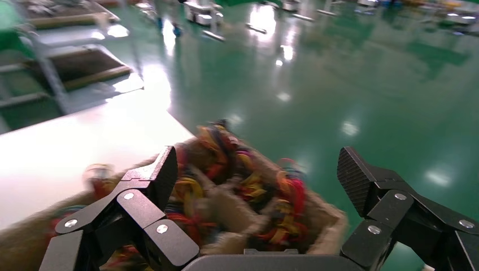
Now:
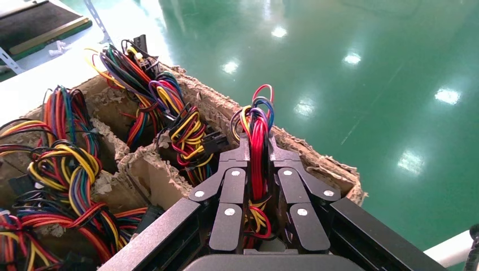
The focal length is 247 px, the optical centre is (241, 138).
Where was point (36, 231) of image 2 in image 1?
hidden
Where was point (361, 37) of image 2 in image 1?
[356, 110]
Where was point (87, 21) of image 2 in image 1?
[127, 70]
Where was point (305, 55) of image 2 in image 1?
[307, 120]
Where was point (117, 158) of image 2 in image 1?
[207, 190]
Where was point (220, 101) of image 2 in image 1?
[269, 165]
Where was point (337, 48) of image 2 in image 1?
[335, 117]
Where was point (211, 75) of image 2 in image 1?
hidden
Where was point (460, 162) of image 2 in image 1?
hidden
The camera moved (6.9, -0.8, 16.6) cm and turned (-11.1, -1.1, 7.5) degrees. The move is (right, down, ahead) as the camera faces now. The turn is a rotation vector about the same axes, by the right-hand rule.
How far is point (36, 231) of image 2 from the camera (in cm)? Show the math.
Match in image 1: hidden, so can't triangulate
Estimated depth ≈ 17.5 cm
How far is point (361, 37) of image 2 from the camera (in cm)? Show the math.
Match in image 1: (356, 110)
Lens distortion: small
Without the rotation = (356, 110) rotated by (11.1, 1.1, -7.5) degrees = (359, 43)
Shift in y = 43 - 37 = 6 px, too small to triangulate
Estimated depth ≈ 200.5 cm
